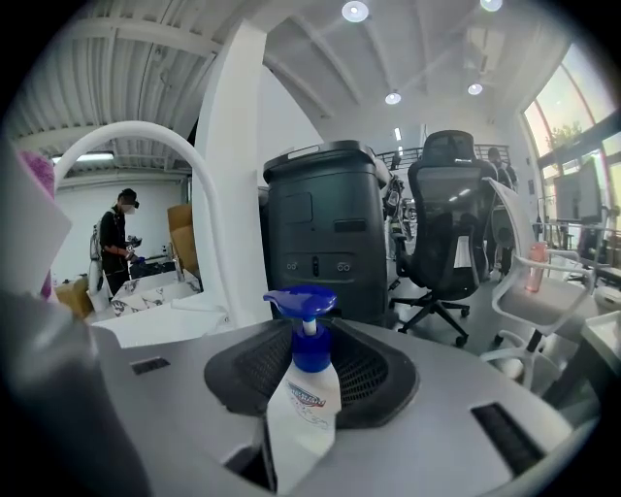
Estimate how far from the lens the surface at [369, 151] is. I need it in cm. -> 49.0 centimetres
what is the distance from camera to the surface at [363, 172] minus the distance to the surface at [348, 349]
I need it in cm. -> 43.3 centimetres
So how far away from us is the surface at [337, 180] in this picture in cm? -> 53.2 centimetres
